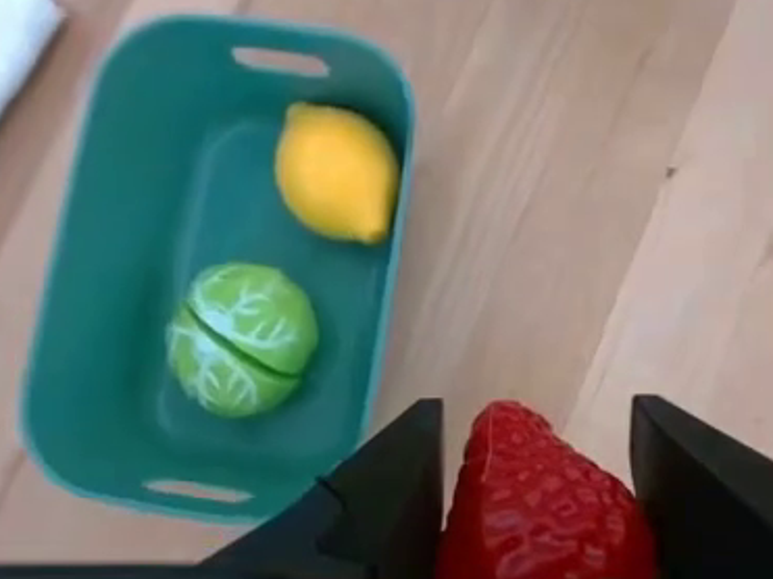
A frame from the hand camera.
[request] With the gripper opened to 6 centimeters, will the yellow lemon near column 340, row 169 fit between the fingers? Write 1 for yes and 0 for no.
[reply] 1
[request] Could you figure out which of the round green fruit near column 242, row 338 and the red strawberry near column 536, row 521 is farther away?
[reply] the round green fruit
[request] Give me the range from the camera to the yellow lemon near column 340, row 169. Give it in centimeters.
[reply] 23.0 centimeters
